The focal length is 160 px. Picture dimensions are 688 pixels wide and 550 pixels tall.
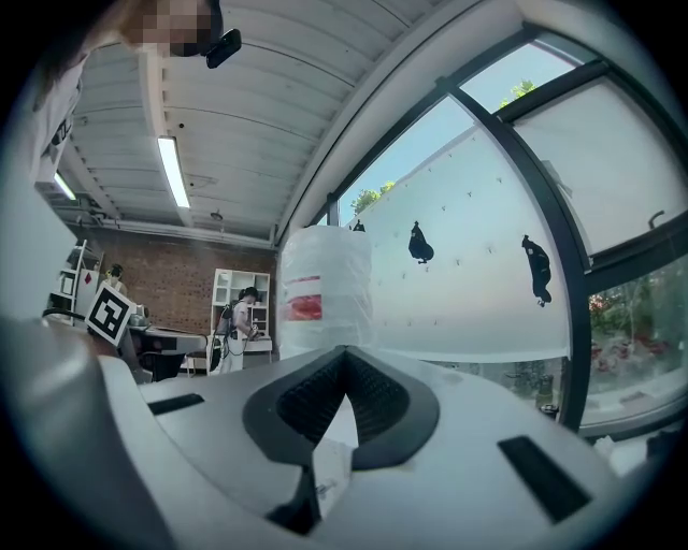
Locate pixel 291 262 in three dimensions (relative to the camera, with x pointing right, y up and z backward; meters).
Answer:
(-0.140, 0.019, -0.407)

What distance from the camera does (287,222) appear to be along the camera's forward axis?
2.916 metres

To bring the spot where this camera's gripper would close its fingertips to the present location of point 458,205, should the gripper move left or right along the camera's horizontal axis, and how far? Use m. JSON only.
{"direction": "right", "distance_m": 0.619}

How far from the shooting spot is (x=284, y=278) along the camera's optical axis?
0.417m

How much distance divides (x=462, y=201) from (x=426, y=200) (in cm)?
24.5

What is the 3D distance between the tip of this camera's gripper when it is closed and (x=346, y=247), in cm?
31.6

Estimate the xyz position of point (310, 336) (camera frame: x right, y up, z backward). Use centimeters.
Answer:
(-7.7, -14.6, -33.2)

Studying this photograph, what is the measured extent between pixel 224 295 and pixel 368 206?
2936 millimetres

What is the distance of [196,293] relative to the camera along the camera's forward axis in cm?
252.3

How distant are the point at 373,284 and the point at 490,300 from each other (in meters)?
0.816

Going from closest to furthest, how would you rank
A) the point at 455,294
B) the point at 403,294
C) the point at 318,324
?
1. the point at 318,324
2. the point at 455,294
3. the point at 403,294

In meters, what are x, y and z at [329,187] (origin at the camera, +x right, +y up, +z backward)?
(-0.208, 1.063, -1.940)

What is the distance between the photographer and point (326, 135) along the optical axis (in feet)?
4.516

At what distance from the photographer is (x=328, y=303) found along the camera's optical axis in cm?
34.8

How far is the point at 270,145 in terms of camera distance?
5.066 feet

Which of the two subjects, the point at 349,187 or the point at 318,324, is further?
the point at 349,187

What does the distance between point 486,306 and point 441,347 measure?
323 mm

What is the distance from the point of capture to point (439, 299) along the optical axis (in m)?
0.803

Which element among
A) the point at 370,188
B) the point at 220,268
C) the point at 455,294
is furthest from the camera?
the point at 220,268

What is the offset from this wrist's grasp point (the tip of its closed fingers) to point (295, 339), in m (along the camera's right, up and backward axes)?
(-0.110, -0.109, -0.240)

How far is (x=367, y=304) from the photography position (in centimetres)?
38.6

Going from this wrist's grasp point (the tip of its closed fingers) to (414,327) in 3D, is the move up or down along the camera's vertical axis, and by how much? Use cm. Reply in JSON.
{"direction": "down", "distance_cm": 29.7}

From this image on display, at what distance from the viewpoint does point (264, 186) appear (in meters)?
2.186

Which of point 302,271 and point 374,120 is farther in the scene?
point 374,120

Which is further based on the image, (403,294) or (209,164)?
(209,164)

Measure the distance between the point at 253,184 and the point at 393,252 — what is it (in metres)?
2.340

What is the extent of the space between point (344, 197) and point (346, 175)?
0.258 m
